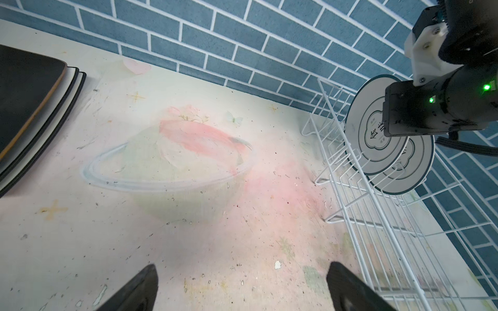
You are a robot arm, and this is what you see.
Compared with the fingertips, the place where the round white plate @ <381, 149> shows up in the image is higher.
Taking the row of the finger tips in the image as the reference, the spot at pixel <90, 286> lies below it.
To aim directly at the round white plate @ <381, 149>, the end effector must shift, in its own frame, down.
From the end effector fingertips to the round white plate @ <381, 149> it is 37.1 cm.
